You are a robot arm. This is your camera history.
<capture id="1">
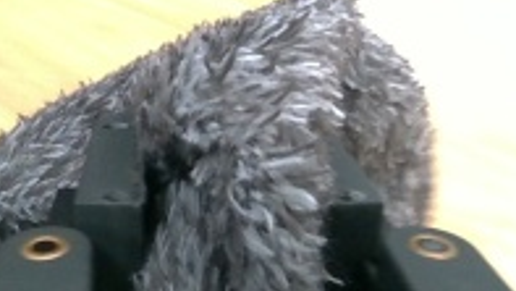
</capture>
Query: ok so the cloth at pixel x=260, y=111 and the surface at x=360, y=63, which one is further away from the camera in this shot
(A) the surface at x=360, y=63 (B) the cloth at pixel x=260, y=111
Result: (A)
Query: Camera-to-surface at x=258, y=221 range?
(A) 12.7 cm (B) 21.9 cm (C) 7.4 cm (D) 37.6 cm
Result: (C)
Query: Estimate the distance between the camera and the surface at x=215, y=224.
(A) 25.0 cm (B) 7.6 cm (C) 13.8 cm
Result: (B)
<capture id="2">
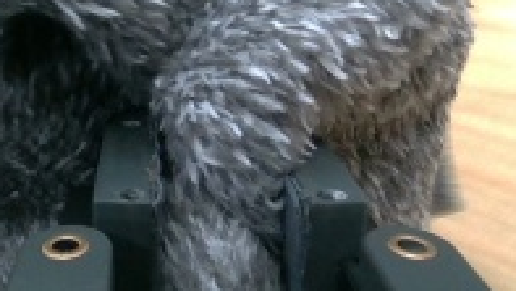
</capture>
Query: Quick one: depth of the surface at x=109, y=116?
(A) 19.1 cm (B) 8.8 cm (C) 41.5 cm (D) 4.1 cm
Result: (B)
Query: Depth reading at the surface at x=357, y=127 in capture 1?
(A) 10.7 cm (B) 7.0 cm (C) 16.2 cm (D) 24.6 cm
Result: (A)
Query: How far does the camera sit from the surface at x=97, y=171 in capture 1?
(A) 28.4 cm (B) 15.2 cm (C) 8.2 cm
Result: (C)
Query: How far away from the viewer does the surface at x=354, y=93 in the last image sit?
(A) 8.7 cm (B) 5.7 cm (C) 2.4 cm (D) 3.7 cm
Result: (A)
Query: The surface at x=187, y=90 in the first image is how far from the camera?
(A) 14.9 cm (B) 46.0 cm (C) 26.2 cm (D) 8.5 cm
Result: (D)
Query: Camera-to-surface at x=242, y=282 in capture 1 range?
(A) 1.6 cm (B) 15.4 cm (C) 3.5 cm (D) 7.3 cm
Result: (D)
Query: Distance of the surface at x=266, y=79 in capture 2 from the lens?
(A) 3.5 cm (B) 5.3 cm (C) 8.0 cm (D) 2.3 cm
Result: (C)
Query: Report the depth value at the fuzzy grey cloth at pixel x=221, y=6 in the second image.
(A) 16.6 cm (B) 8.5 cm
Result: (B)
